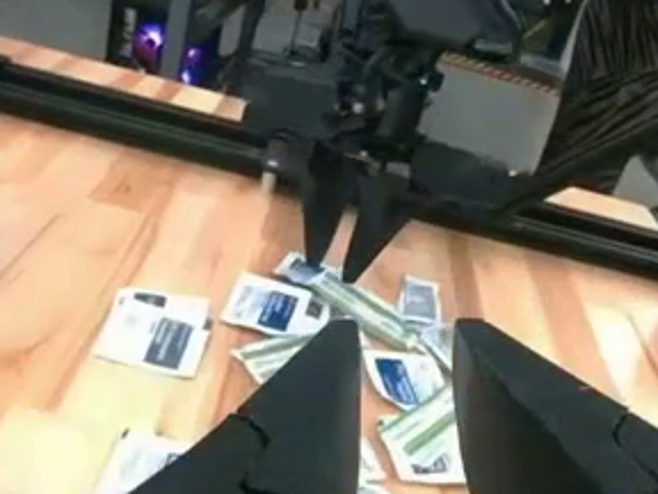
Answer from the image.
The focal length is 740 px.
How far off is the surface at (241, 28) from the surface at (638, 138)? Tell me briefly.
~2.424 metres
Which is the far one, the surface at (638, 138) or the surface at (3, 307)? Answer in a sentence.
That would be the surface at (638, 138).
Can you measure the surface at (343, 415) to the surface at (81, 309)? Tell me briefly.
Looks like 0.392 metres.
Estimate depth: the surface at (241, 28). Tell me briefly.
Roughly 2.828 metres from the viewpoint.
distance camera the surface at (334, 364)
Tell me briefly.
About 0.088 metres from the camera.
Can you tell me whether the surface at (343, 415) or the surface at (81, 309) is closer to the camera? Tell me briefly.
Going with the surface at (343, 415).
